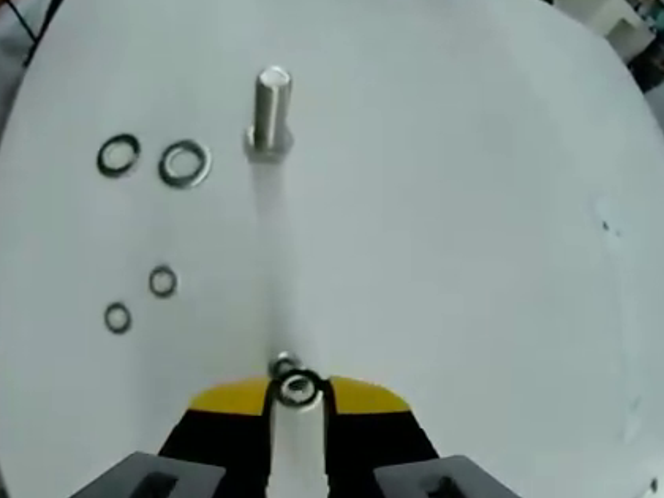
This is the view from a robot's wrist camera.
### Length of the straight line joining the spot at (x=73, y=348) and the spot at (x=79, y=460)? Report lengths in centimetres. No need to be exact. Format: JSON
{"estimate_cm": 8}

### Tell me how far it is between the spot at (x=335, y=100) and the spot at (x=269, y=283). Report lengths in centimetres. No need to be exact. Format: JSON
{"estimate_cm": 15}

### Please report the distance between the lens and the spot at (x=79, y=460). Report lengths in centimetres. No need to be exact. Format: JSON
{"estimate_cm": 13}

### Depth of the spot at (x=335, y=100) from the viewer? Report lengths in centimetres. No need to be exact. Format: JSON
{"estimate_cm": 24}

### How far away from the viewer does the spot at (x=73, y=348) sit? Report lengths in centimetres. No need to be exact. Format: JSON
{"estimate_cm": 15}

